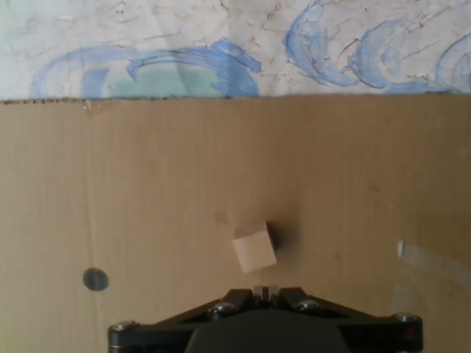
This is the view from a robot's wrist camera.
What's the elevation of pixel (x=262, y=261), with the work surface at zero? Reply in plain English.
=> Its height is 1.2 inches.
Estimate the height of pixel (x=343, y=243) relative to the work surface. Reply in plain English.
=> Its height is 0.0 inches.
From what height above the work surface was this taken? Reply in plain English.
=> It's 15.2 inches up.
